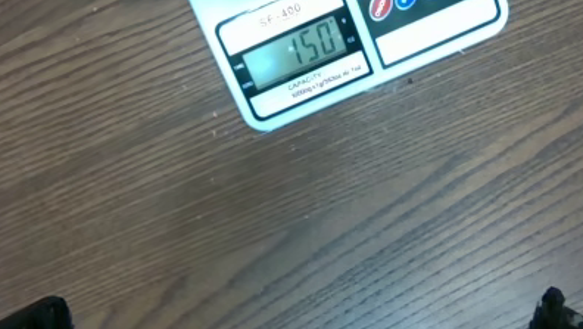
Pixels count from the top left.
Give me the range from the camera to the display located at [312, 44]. It's 25.3 cm away.
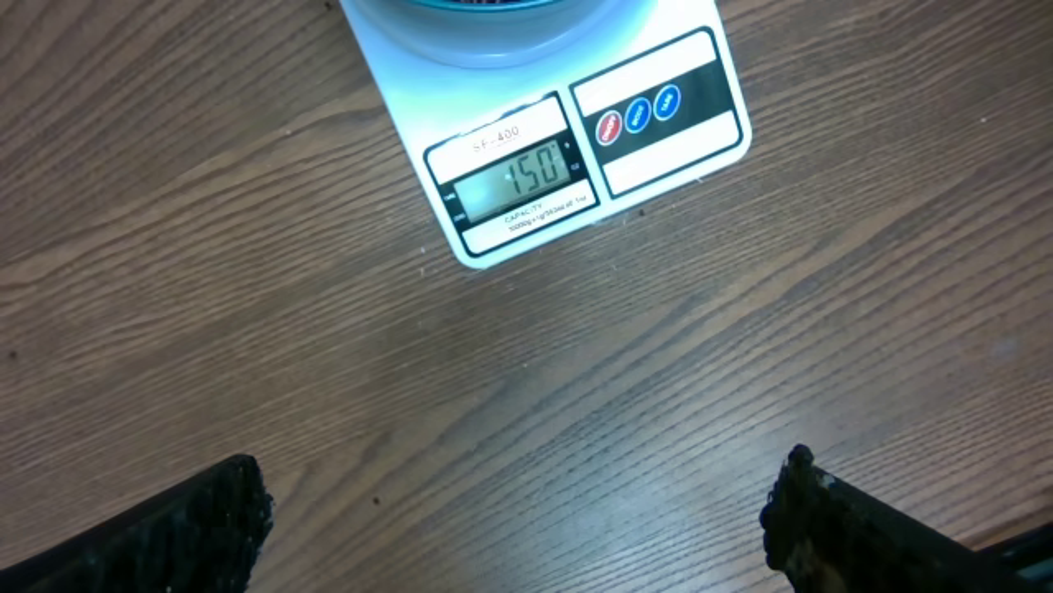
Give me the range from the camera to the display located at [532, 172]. It's 25.2 cm away.
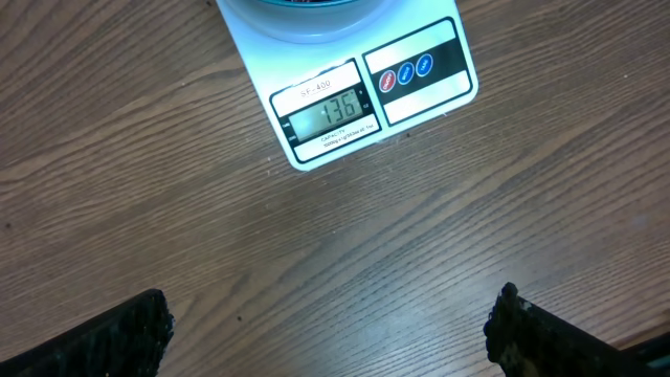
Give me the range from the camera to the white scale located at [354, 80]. It's 24.7 cm away.
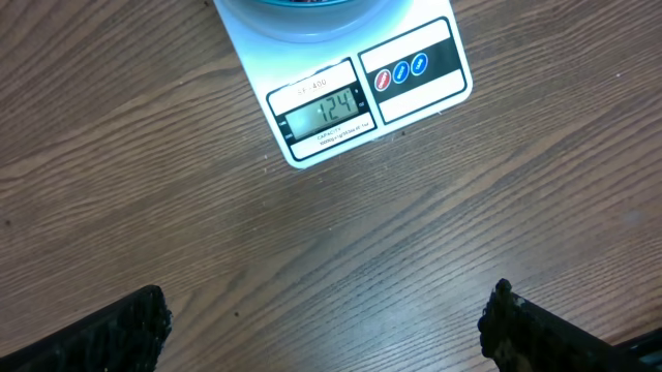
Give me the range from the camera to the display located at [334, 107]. It's 25.2 cm away.
